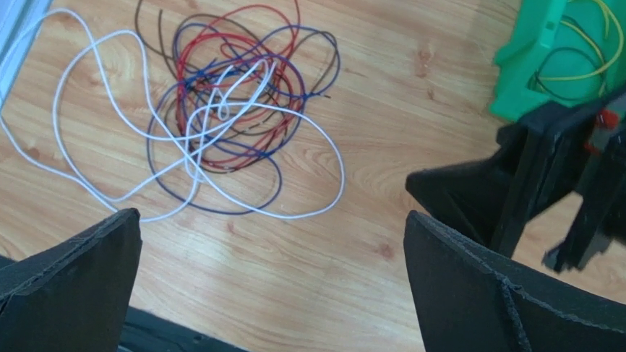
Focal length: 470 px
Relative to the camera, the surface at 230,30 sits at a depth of 404 millimeters.
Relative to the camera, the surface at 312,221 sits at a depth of 397 millimeters.
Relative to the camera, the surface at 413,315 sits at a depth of 399 millimeters.
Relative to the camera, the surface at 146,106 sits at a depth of 389 millimeters.
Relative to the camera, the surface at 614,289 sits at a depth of 422 millimeters.
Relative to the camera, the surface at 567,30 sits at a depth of 438 millimeters.
